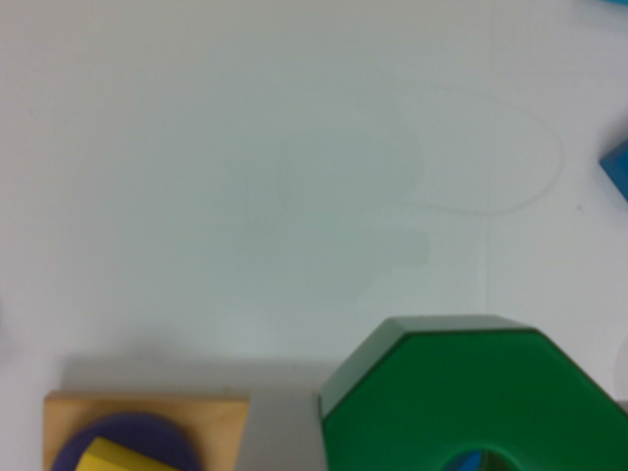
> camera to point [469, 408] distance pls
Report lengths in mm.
105 millimeters
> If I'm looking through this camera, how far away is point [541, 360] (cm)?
10.5 centimeters
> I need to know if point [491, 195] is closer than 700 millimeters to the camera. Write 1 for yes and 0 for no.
1
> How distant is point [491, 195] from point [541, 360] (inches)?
10.4 inches
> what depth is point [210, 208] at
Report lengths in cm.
35.8 centimeters
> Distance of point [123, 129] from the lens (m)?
0.354 meters
